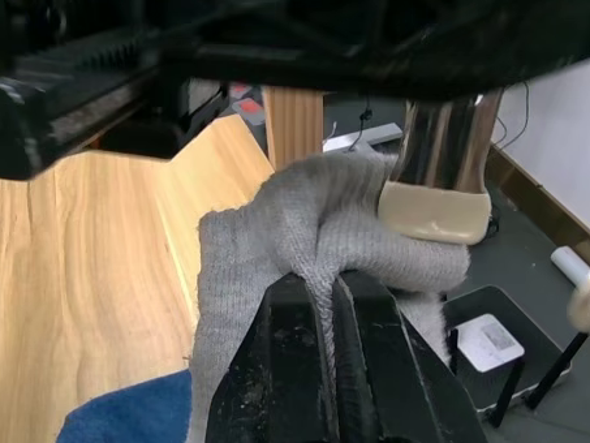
How far into the scene is point (x=238, y=120), counting from the camera? No need to be exact.
Approximately 0.47 meters.
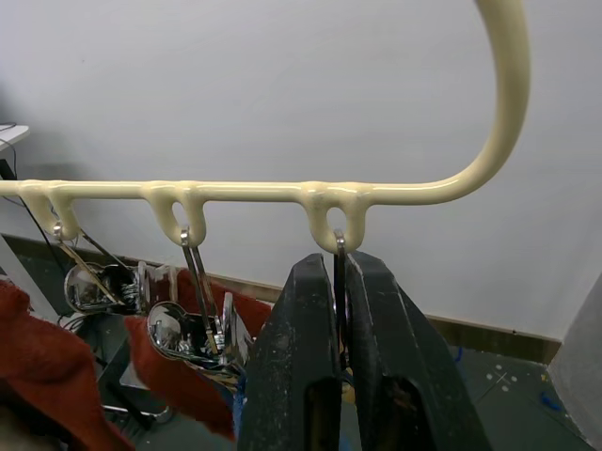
How far into the scene is point (x=348, y=28), counting from the camera? No need to be exact.
Approximately 0.64 meters.
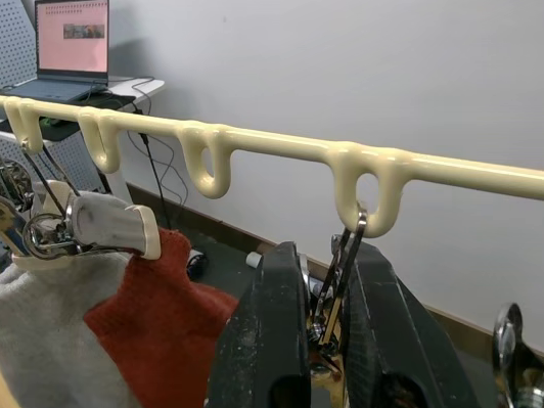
How far into the scene is the metal clip seen at (x=352, y=250), counting from the camera? No need to be exact.
Approximately 0.08 meters.
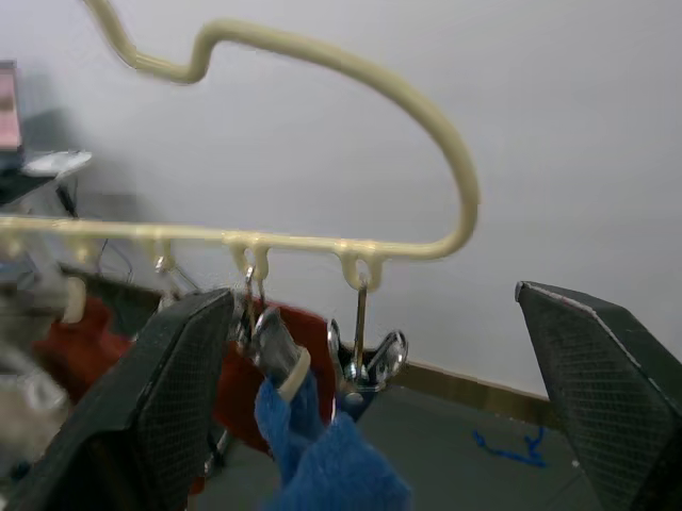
How far into the scene is point (x=172, y=358), counting from the camera? No need to be exact.
Approximately 0.07 meters.
